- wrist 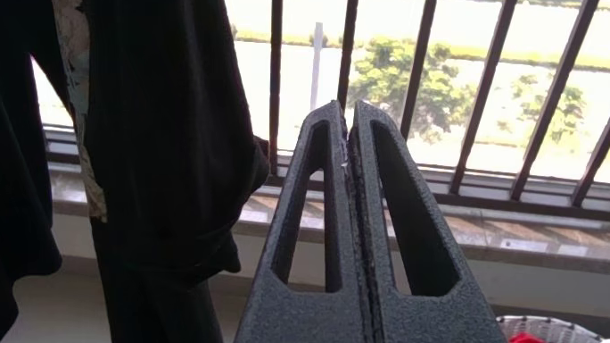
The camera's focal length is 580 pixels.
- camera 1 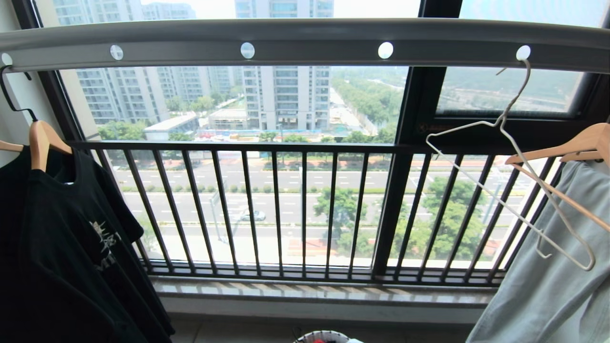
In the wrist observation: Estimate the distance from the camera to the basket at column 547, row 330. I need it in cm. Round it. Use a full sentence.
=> The camera sees the basket at column 547, row 330 at a depth of 100 centimetres.
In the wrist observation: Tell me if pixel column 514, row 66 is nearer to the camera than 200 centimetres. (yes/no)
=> yes
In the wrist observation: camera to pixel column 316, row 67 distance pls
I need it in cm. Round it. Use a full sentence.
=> Pixel column 316, row 67 is at a depth of 107 centimetres.
